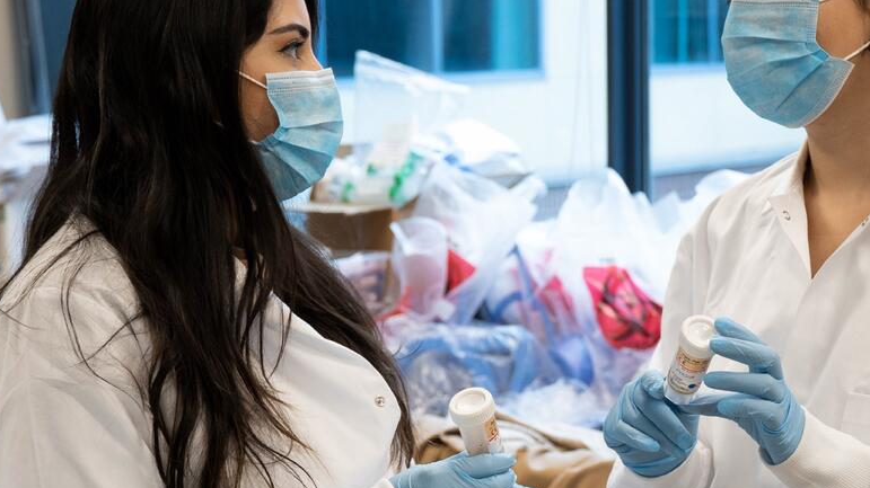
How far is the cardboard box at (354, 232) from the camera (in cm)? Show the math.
Edges: (295, 210), (411, 210)
Real span ≈ 31.2 cm
Span in pixels = 411 - 295 = 116 px
Focal length ≈ 1250 px
Depth = focal length · real span / span in pixels = 1250 · 31.2 / 116 = 336.2 cm
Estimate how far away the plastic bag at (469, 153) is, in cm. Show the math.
Edges: (427, 134), (528, 176)
Real span ≈ 31.2 cm
Span in pixels = √((528 - 427)² + (176 - 134)²) = 109 px
Depth = focal length · real span / span in pixels = 1250 · 31.2 / 109 = 357.8 cm
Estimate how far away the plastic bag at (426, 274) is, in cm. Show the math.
Edges: (424, 217), (427, 319)
Real span ≈ 26.2 cm
Span in pixels = √((427 - 424)² + (319 - 217)²) = 102 px
Depth = focal length · real span / span in pixels = 1250 · 26.2 / 102 = 321.1 cm
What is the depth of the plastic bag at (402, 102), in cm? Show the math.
Edges: (352, 93), (469, 93)
Real span ≈ 34.5 cm
Span in pixels = 469 - 352 = 117 px
Depth = focal length · real span / span in pixels = 1250 · 34.5 / 117 = 368.6 cm
